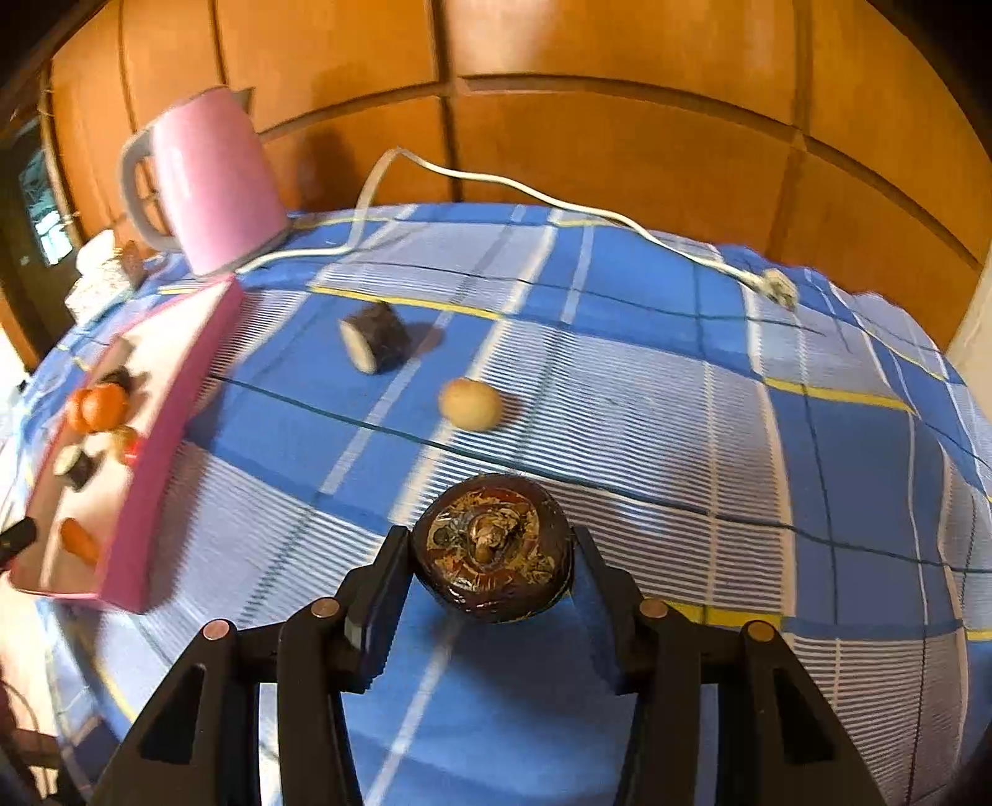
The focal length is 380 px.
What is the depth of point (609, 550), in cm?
13.9
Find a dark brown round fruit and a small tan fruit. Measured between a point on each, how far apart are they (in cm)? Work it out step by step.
Dark brown round fruit: at (494, 541), depth ≈ 9.5 cm
Small tan fruit: at (470, 404), depth ≈ 16.8 cm
Gap across the image ≈ 4.1 cm
Depth gap = 16.8 - 9.5 = 7.3 cm
Straight-line distance = √(gap across the image² + depth gap²) = √(4.1² + 7.3²) = 8.4 cm
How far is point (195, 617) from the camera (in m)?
0.116
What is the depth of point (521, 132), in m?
0.317
